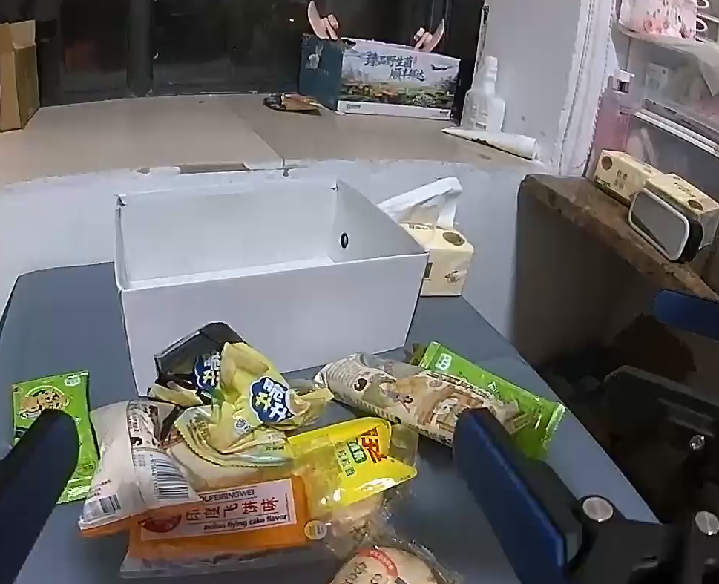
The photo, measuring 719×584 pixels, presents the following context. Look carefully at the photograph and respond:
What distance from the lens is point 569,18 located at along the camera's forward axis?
0.689 meters

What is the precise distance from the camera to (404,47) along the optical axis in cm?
88.0

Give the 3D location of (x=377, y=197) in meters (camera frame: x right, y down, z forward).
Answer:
(0.029, -0.141, 0.681)

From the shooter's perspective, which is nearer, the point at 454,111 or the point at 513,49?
the point at 513,49

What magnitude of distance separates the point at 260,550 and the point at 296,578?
0.140 feet

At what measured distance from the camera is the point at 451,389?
356 mm

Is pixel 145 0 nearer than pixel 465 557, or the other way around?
pixel 465 557

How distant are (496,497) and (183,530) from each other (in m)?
0.245

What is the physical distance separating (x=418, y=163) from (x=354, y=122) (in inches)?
8.77

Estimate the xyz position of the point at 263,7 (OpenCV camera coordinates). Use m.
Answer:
(-0.199, -0.681, 0.921)

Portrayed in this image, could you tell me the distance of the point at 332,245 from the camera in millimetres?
617

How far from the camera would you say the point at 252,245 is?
567 mm

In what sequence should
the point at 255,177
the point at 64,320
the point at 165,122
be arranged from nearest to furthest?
the point at 64,320, the point at 255,177, the point at 165,122

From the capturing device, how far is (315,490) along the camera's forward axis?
11.67 inches

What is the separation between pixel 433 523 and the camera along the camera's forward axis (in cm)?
32.4

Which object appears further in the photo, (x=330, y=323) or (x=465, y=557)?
(x=330, y=323)

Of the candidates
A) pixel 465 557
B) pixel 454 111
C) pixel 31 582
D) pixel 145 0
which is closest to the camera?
pixel 31 582

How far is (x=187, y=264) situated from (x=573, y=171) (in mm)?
766

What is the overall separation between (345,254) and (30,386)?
15.99 inches

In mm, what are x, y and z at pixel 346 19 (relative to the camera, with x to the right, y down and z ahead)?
(-6, -694, 1026)

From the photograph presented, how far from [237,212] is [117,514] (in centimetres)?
39.2

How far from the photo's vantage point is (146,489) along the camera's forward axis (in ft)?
0.753

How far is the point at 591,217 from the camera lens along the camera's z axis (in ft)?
2.205
